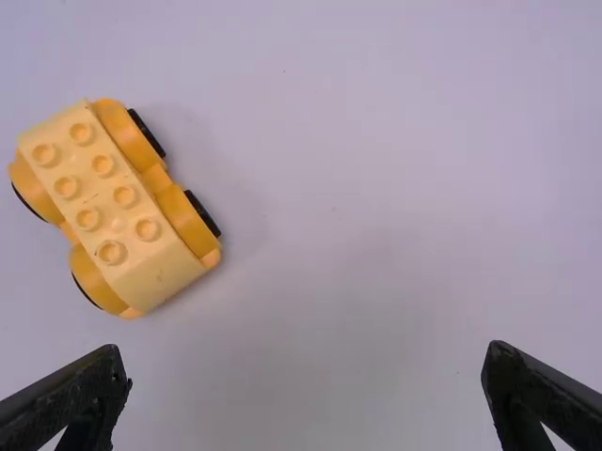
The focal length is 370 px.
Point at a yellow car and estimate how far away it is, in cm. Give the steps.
Pixel: (113, 207)
Opposite edges: (51, 116), (174, 295)
Size in the image = sqrt((174 - 51)**2 + (295 - 116)**2) = 217 px
Real size ~ 8.9 cm
Depth = focal length * real size / size in the image = 370 * 8.9 / 217 = 15.2 cm
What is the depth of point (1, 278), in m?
0.173
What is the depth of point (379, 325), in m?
0.187
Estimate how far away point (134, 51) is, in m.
0.196
